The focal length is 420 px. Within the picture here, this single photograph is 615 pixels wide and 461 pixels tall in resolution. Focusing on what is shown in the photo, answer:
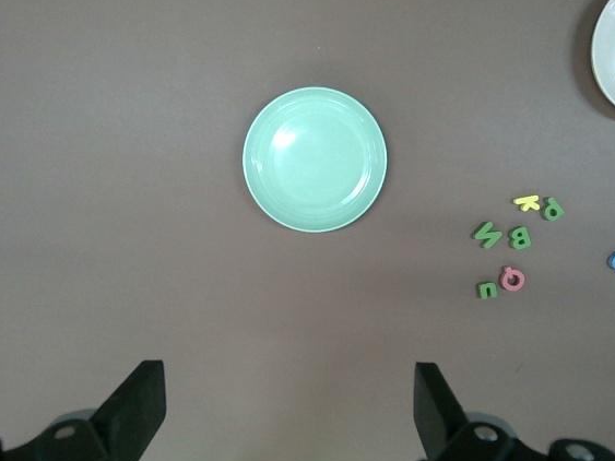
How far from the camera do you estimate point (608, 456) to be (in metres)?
0.096

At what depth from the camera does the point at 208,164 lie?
61.9cm

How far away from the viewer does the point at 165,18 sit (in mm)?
587

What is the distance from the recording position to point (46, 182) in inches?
24.92

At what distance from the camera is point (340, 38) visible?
58.3cm

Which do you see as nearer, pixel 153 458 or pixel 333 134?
pixel 333 134

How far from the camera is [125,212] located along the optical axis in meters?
0.636

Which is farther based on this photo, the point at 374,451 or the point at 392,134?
the point at 374,451

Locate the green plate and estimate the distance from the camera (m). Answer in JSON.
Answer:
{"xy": [315, 158], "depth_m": 0.608}

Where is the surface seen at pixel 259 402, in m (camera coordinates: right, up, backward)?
(-0.077, -0.276, -0.680)

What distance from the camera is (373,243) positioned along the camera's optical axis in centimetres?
62.9

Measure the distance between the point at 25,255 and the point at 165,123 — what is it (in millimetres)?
300

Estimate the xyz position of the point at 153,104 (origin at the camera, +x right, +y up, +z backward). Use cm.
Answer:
(-22.1, 18.1, -60.7)

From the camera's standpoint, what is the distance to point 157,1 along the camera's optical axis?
58.4 cm

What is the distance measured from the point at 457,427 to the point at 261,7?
599 mm

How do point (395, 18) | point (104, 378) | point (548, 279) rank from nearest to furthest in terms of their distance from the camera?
point (395, 18), point (548, 279), point (104, 378)

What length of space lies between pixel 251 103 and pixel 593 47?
470 mm

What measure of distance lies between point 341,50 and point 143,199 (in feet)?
1.174
